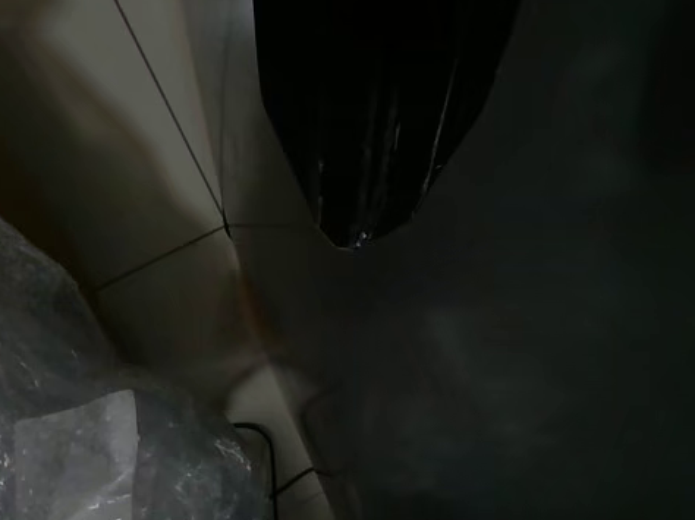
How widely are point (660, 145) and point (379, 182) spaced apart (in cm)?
3.9

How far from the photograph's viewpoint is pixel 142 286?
83.3 centimetres

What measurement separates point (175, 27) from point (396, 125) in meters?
0.709

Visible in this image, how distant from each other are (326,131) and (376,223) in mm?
21

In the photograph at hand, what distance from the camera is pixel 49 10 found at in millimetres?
635

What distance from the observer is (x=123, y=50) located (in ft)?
2.268

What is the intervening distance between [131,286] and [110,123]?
232 mm

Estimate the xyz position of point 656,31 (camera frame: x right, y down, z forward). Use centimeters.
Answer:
(4.1, -3.0, 8.2)

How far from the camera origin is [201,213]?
0.818 metres

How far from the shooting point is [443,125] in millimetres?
82

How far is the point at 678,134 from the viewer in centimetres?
8.2

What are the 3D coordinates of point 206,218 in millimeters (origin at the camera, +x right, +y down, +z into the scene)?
(-201, -58, 822)

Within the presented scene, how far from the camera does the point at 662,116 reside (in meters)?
0.083

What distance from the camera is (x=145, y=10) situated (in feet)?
2.270

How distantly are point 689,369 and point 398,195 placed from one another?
0.162ft

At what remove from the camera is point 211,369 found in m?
0.919

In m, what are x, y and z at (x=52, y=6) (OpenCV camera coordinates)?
(-0.324, -0.279, 0.635)
